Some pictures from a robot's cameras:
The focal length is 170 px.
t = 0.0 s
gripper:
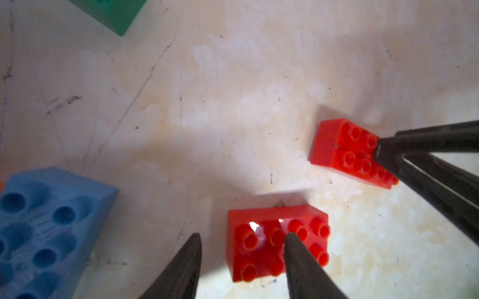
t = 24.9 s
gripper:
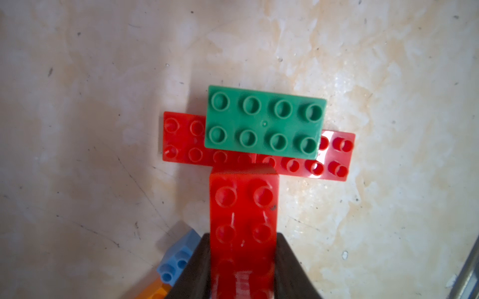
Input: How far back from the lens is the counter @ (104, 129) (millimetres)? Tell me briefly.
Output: The counter @ (104, 129) sits about 127mm away.
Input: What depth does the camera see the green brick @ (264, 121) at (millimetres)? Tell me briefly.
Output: Maybe 88mm.
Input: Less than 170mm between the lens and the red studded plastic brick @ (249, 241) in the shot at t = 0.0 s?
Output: yes
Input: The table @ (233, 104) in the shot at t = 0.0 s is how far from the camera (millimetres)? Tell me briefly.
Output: It's about 106mm away.
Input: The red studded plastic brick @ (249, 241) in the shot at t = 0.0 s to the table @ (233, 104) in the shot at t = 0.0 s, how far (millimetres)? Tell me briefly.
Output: I get 76mm.
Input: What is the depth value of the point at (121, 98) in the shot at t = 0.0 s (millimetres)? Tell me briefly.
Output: Approximately 89mm.
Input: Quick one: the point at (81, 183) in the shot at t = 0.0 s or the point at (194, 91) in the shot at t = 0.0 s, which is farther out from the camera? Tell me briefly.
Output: The point at (194, 91) in the shot at t = 0.0 s is more distant.
